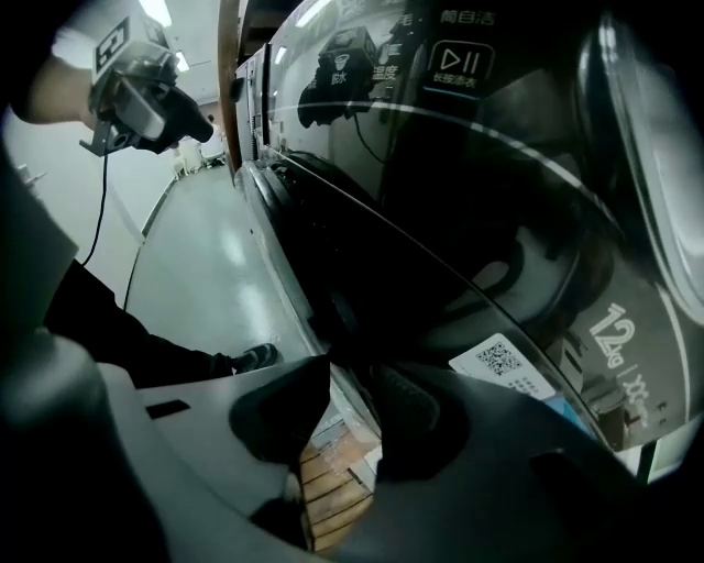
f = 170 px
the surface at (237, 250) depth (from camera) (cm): 102.1
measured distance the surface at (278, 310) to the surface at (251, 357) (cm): 27.1
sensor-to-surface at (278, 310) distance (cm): 78.6
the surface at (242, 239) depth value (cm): 109.2
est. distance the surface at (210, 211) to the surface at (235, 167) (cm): 56.6
